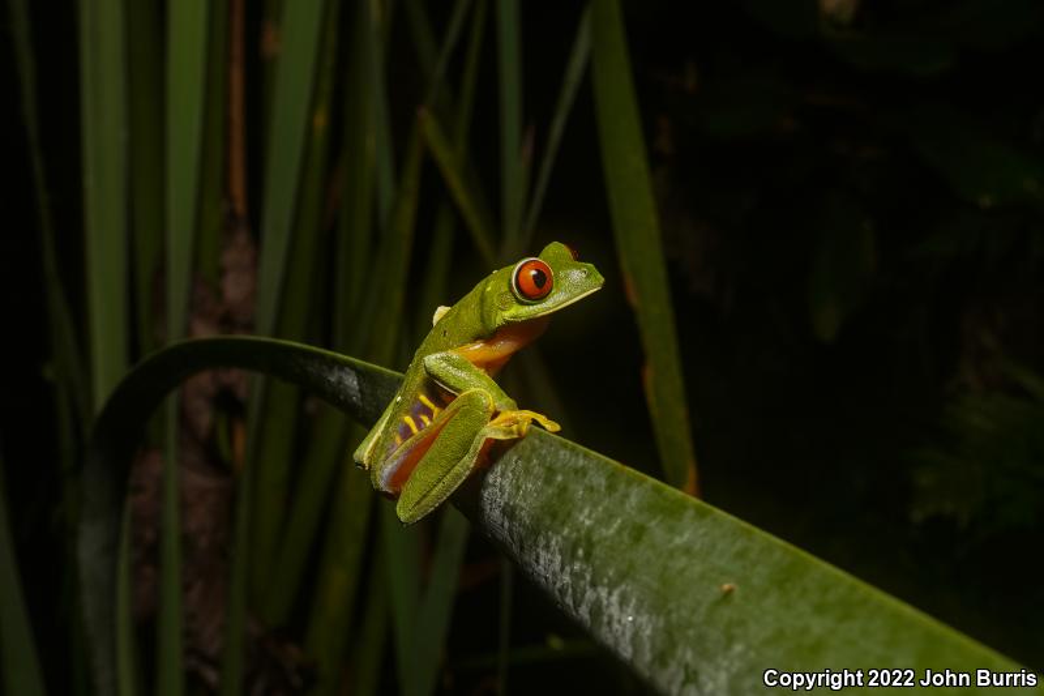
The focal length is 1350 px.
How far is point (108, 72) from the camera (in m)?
0.267
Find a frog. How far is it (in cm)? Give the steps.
Pixel: (465, 383)
Edge pixels: (389, 495), (564, 244)
Size in pixels = sqrt((564 - 389)^2 + (495 - 244)^2) = 306 px
Real size: about 5.0 cm
Depth = focal length * real size / size in pixels = 1350 * 5.0 / 306 = 22.1 cm
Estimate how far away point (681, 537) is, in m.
0.123
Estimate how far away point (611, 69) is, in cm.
22.1
